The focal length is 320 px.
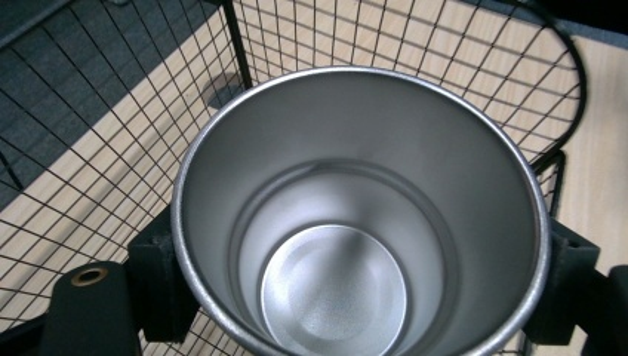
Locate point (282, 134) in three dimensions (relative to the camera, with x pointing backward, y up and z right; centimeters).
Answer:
(-8.9, 1.2, -0.9)

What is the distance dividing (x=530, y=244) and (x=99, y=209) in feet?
0.949

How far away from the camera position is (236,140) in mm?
79

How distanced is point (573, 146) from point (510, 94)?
2.89 inches

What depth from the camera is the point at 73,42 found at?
1254mm

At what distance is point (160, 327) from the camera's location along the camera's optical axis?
65mm

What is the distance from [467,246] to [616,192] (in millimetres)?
280

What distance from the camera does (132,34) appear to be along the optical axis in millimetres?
1140

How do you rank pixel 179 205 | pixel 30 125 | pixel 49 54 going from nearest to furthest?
1. pixel 179 205
2. pixel 30 125
3. pixel 49 54

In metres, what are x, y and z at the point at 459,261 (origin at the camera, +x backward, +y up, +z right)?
(-0.083, -0.022, 0.038)

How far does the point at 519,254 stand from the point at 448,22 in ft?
1.245

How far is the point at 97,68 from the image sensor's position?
1.130 meters

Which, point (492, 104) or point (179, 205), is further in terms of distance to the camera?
point (492, 104)

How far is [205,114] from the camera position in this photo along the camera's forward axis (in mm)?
306

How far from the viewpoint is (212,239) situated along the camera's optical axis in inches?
2.96

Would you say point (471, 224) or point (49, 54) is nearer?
point (471, 224)

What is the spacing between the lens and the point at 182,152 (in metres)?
0.284
